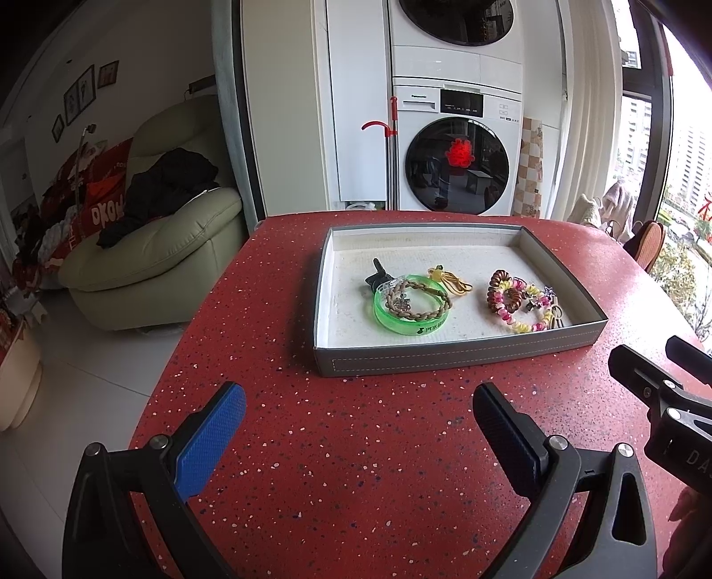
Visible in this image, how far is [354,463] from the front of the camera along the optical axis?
164mm

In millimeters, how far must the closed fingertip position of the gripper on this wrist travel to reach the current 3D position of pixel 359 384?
88

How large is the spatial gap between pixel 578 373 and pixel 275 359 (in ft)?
0.952

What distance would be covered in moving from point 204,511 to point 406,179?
1284 mm

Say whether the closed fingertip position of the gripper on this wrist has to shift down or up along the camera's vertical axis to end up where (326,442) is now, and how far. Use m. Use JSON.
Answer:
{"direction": "down", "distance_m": 0.063}

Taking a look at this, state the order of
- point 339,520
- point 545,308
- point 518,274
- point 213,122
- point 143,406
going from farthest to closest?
point 213,122, point 143,406, point 518,274, point 545,308, point 339,520

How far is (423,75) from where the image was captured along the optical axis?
821mm

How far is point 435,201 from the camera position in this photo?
3.945 ft

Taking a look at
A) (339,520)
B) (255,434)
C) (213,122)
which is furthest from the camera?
(213,122)

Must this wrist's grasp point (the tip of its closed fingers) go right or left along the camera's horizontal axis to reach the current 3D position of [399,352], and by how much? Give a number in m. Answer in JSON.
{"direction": "right", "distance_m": 0.030}

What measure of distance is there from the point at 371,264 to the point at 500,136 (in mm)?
1117

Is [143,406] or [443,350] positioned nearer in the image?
[443,350]

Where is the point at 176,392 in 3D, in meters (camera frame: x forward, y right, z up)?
(0.210, -0.174, -0.083)

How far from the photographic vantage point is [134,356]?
0.933m

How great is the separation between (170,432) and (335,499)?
0.153 m

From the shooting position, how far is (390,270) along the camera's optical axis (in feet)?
1.075

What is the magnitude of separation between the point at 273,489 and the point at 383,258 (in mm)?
286

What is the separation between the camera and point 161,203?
82.9cm

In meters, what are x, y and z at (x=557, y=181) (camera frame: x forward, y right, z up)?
(1.116, 1.102, 0.687)

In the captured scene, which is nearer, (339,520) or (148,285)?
(339,520)

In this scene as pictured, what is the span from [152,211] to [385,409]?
3.754ft

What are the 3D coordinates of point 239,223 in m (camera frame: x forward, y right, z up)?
(1.053, -0.508, 0.346)

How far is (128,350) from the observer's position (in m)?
0.957

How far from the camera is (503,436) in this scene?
7.8 centimetres

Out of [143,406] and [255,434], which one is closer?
[255,434]

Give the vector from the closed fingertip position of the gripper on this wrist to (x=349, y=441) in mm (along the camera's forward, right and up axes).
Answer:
(47, -7, -62)

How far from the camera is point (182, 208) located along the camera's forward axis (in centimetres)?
81.0
